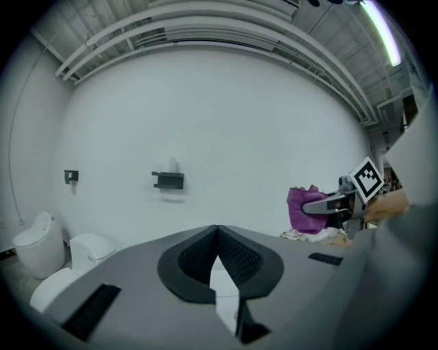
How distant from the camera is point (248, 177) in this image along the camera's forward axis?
65.6cm

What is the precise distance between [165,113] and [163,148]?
254mm

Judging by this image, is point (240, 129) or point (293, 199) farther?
point (240, 129)

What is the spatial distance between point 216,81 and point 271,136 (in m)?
0.62

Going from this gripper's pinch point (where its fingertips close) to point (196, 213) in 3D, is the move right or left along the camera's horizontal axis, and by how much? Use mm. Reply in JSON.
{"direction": "left", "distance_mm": 146}

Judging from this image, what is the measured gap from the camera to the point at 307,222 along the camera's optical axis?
0.20 m

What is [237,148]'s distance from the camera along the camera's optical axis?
0.65 metres

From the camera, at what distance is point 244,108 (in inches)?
26.35

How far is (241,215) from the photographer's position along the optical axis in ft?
2.11

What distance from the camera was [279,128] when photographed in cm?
69.3

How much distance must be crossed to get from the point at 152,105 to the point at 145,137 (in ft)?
0.86

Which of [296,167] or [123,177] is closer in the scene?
[123,177]

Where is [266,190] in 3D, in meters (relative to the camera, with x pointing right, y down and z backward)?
(0.332, 0.103, -0.666)

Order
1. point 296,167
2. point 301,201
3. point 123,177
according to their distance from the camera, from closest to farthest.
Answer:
point 301,201 < point 123,177 < point 296,167

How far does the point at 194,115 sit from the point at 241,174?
0.51 m

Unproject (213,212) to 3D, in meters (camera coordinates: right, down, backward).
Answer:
(-0.031, 0.233, -0.628)

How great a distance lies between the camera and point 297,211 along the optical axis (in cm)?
20.9

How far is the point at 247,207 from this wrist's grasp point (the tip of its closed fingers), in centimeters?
59.3

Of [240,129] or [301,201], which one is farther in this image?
[240,129]

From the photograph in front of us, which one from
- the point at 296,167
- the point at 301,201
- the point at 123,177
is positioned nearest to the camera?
the point at 301,201

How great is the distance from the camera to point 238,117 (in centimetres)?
66.2

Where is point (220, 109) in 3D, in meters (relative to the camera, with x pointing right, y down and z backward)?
(0.018, -0.461, -0.651)

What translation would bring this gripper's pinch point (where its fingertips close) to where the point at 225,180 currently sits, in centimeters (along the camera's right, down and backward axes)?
(3.8, -2.4, -53.1)

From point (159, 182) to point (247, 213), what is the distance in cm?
59.8

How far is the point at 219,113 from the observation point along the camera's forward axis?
64.9 centimetres

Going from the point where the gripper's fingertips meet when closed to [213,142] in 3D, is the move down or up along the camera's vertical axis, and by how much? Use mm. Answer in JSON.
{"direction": "up", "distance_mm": 263}

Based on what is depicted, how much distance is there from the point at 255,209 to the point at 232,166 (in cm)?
32.1
